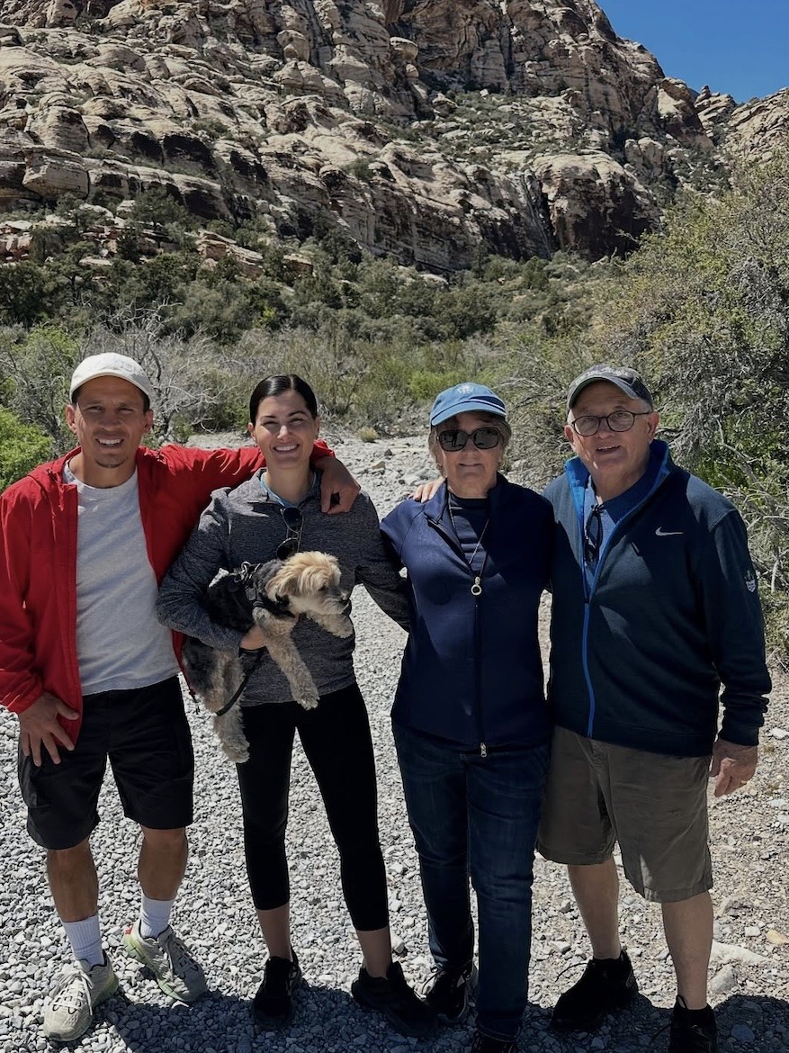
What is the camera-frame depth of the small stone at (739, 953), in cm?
252.5
